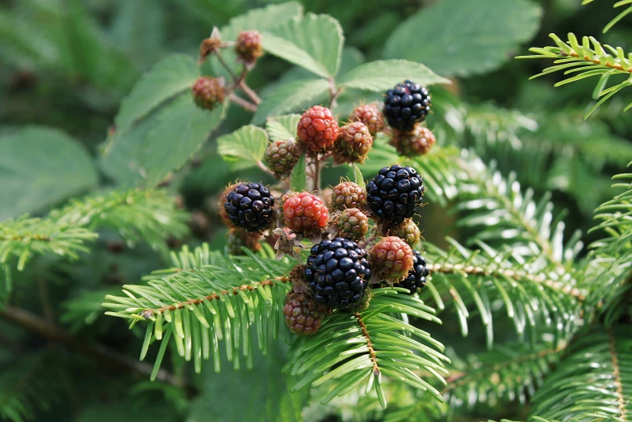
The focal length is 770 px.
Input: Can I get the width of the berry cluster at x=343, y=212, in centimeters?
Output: The estimated width of the berry cluster at x=343, y=212 is 6.3cm.
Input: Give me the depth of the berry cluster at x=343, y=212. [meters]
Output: Relative to the camera, the berry cluster at x=343, y=212 sits at a depth of 0.233m.
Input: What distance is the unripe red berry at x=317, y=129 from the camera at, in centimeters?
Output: Seen from the camera, the unripe red berry at x=317, y=129 lies at a depth of 24.0cm.
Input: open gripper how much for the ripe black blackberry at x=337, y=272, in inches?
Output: To grasp the ripe black blackberry at x=337, y=272, the gripper must open about 0.8in.
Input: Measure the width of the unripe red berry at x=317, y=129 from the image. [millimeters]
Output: To grasp the unripe red berry at x=317, y=129, the gripper must open about 13mm.
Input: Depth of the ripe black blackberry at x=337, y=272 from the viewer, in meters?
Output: From where the picture was taken, the ripe black blackberry at x=337, y=272 is about 0.213m away.
